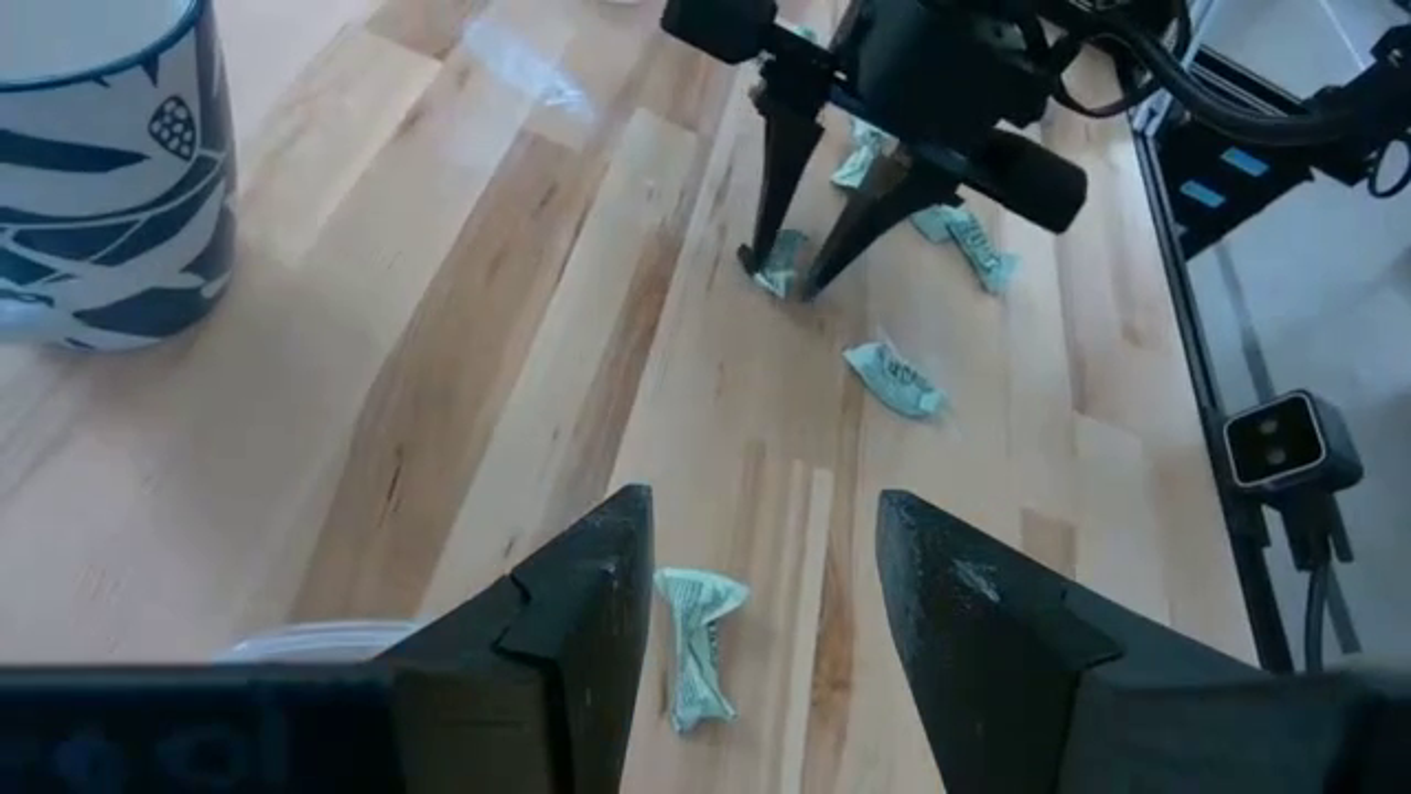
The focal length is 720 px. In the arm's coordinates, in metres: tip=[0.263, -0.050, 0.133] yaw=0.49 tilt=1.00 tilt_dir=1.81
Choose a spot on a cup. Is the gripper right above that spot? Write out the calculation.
Cup: at (115, 100)
Spot straight below the gripper: (581, 711)
Offset right in the picture ≈ -0.131 m
Offset up in the picture ≈ 0.092 m
Picture right, in the arm's axes = (cos(yaw), sin(yaw)) = (cos(0.49), sin(0.49)) = (0.882, 0.471)
Picture up, in the arm's axes = (-sin(yaw), cos(yaw)) = (-0.471, 0.882)
Move = offset right × picture right + offset up × picture up = -0.131 × (0.882, 0.471) + 0.092 × (-0.471, 0.882) = (-0.159, 0.019) m
Goal = tip + move = (0.263, -0.050) + (-0.159, 0.019) = (0.104, -0.031) m
Length of the move = √((-0.159)² + 0.019²) = 0.160 m
Lined up (within 0.02 m)? 0.160 ≥ 0.02, so no
